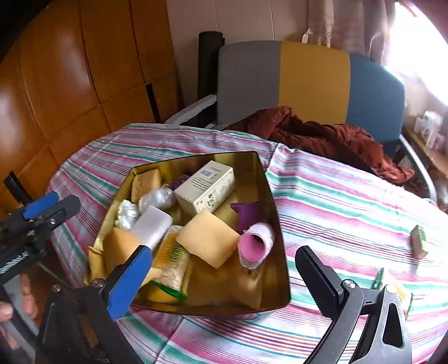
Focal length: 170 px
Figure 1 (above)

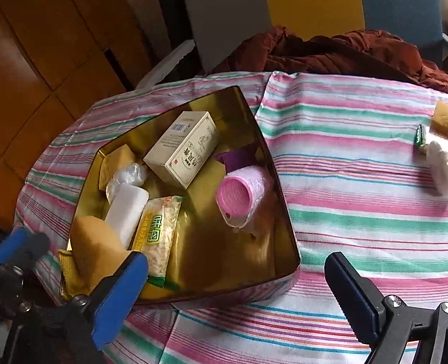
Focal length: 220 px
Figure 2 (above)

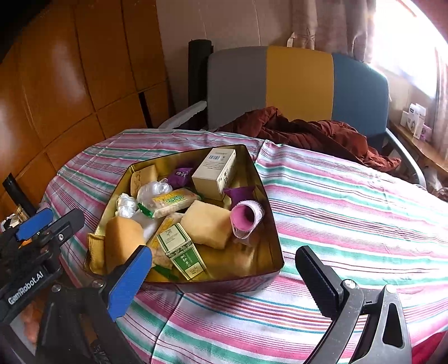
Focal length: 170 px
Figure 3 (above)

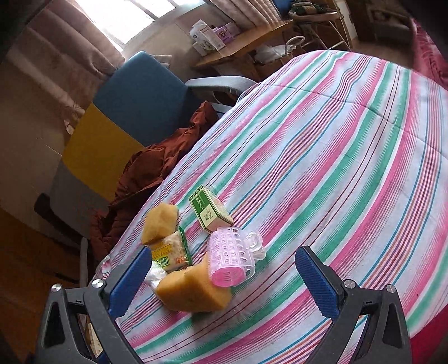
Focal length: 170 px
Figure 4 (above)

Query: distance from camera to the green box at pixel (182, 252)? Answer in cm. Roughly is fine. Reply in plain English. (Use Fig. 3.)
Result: The depth is 17 centimeters.
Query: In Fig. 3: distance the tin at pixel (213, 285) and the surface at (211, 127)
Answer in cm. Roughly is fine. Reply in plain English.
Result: ~105 centimeters
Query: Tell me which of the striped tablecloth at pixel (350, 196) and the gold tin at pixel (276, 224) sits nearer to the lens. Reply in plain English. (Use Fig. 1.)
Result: The gold tin is nearer the lens.
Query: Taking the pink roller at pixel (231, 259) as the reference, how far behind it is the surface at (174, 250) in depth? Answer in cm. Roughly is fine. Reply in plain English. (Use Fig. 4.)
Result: Close to 8 centimeters.
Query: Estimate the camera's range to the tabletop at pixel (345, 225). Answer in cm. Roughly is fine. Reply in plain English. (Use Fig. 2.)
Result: I'd estimate 19 centimeters.
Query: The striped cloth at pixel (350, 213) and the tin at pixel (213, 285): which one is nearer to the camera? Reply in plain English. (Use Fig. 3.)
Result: The tin is in front.
